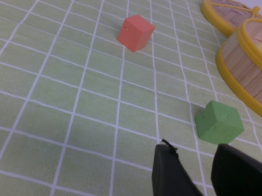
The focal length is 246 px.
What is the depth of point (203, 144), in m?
0.28
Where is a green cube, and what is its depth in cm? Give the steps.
Position in the image: (219, 122)
Edge pixels: (212, 143), (225, 104)
Size in the image = √((225 − 212)² + (143 − 104)²) = 41 px
True size ≈ 4.8 cm
Depth = focal length × true size ÷ size in the image = 246 × 4.8 ÷ 41 = 28.8 cm
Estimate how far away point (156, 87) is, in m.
0.32
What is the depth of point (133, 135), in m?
0.26
